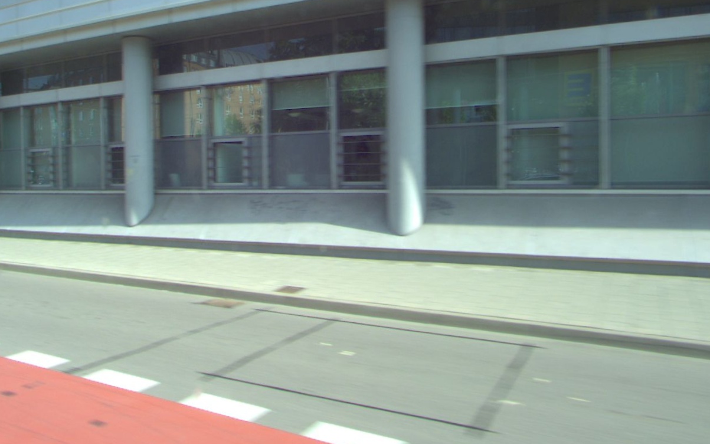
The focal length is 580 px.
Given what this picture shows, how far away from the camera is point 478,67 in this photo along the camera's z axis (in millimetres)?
10351

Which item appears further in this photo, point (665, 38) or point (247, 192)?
point (247, 192)

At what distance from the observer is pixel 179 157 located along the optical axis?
12.5 meters

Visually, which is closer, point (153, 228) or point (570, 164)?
point (570, 164)

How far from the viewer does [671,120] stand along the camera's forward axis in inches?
367

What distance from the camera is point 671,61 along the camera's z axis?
31.1 feet

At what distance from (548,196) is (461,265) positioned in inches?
70.9

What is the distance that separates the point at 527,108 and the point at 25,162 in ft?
40.5

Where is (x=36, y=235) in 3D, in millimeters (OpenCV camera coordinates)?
(-7630, 346, 13156)

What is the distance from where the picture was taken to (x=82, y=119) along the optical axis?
13952mm

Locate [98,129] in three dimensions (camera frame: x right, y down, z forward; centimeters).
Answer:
(-640, -220, 1369)

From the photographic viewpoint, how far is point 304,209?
10898mm

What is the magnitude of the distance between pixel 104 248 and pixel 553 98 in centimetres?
873

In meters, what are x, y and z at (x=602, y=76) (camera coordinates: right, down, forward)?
(3.83, -2.20, 9.51)

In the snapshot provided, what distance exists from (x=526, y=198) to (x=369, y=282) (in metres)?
3.28

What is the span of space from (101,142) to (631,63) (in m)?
11.1

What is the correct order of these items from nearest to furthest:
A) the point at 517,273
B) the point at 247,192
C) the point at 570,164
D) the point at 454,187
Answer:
the point at 517,273 < the point at 570,164 < the point at 454,187 < the point at 247,192

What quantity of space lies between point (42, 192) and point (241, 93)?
5.86m

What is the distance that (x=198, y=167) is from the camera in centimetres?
1233

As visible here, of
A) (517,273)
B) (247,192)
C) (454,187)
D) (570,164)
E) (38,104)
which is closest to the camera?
(517,273)

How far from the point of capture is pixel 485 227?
379 inches

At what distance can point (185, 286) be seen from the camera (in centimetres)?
806

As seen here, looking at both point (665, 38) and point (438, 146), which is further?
point (438, 146)
